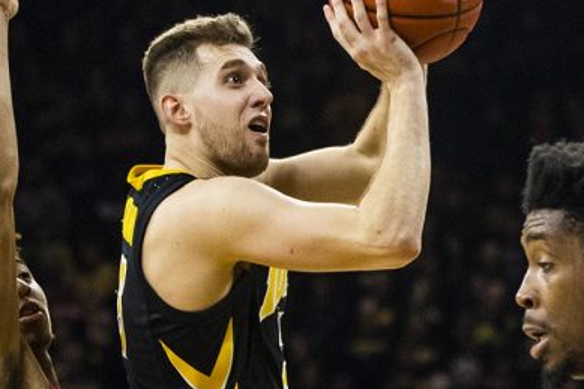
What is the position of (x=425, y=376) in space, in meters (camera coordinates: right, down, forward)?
(1.02, 1.39, 13.44)

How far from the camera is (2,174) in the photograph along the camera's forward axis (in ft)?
13.3

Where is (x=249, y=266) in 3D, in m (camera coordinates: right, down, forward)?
(-0.10, 0.18, 4.28)

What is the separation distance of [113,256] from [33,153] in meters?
2.06

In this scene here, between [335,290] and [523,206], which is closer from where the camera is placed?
[523,206]

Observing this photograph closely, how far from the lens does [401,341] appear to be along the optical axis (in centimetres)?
1369

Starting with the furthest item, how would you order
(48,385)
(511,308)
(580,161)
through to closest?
(511,308)
(48,385)
(580,161)

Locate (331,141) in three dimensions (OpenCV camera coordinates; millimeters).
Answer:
(369, -495, 16667)

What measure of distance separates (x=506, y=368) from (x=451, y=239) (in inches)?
69.9

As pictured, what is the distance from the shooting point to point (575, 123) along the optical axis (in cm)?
1638

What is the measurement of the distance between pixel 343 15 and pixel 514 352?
918 cm

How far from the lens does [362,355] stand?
13523 mm

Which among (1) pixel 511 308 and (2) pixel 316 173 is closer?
(2) pixel 316 173

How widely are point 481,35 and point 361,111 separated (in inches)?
85.3

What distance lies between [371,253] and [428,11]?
795 mm

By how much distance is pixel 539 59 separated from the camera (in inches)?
699

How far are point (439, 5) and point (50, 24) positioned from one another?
14.9 m

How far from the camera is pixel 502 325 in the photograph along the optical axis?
1361 centimetres

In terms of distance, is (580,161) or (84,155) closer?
(580,161)

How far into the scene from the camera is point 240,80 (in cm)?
455

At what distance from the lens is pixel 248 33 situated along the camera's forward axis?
4653 millimetres

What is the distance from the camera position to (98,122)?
692 inches

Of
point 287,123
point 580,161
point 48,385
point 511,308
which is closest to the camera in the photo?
point 580,161
